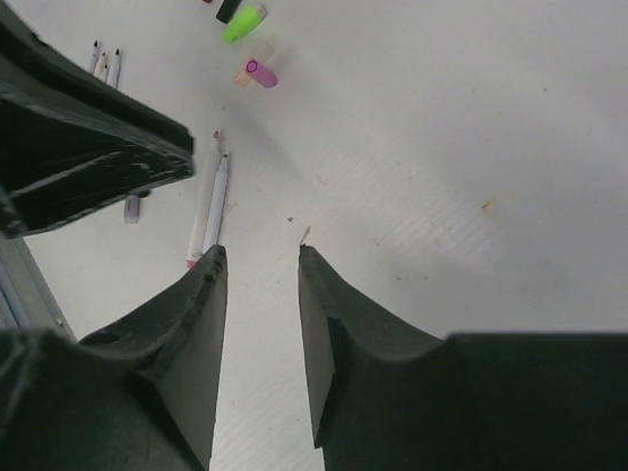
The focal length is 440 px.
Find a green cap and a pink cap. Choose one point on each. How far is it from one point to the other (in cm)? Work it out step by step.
Green cap: at (251, 15), depth ≈ 34.6 cm
Pink cap: at (257, 69), depth ≈ 31.6 cm
Gap across the image ≈ 5.2 cm
Depth gap = 34.6 − 31.6 = 3.0 cm
Distance = √(gap across the image² + depth gap²) = √(5.2² + 3.0²) = 6.0 cm
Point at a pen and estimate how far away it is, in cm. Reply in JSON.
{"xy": [222, 177], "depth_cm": 34.9}
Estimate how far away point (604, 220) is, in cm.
23.6
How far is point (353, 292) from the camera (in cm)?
10.1
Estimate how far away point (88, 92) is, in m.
0.19
